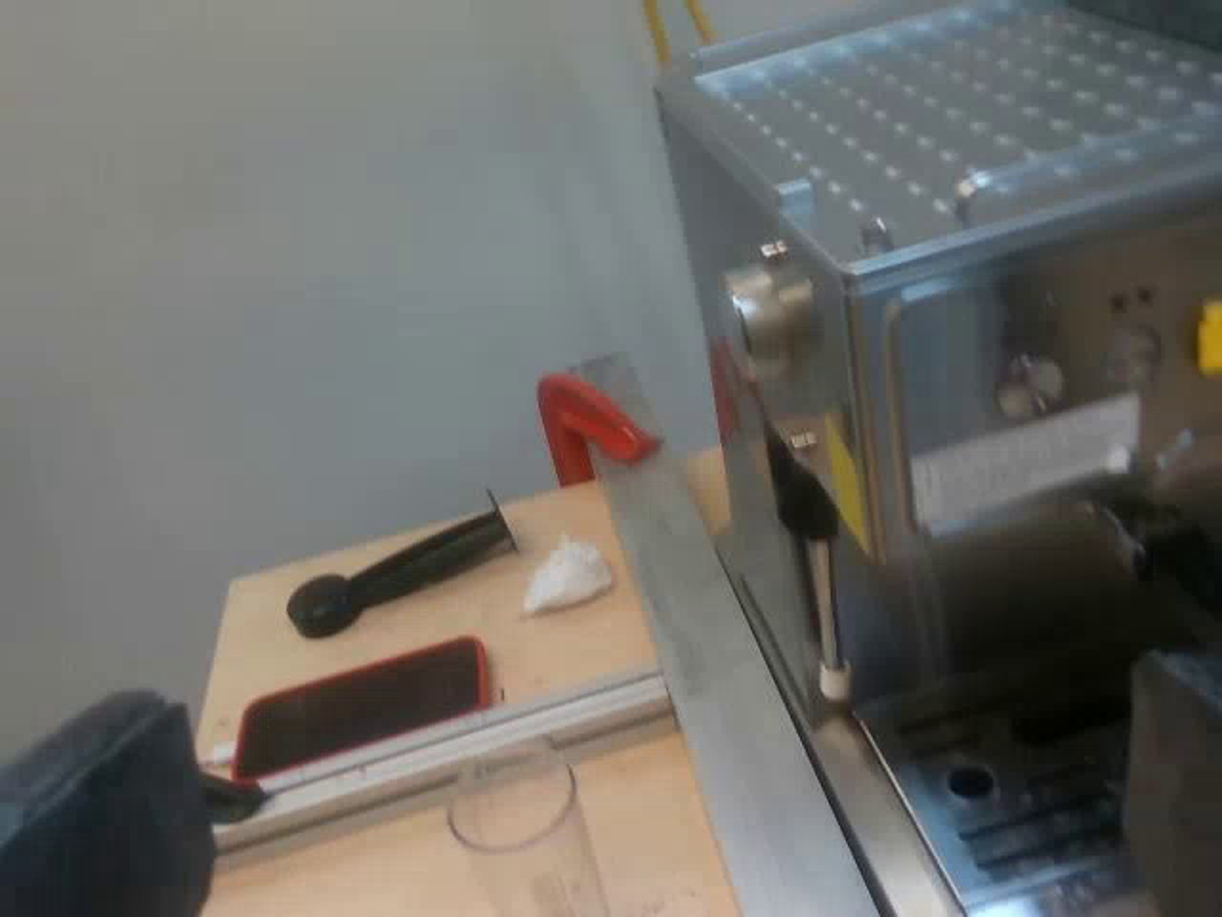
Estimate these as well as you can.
The width across the white crumpled tissue works out to 2.1 inches.
Measured from the camera, the farther of the espresso machine and the round knob is the round knob.
The red clamp sits 31.2 inches from the camera.
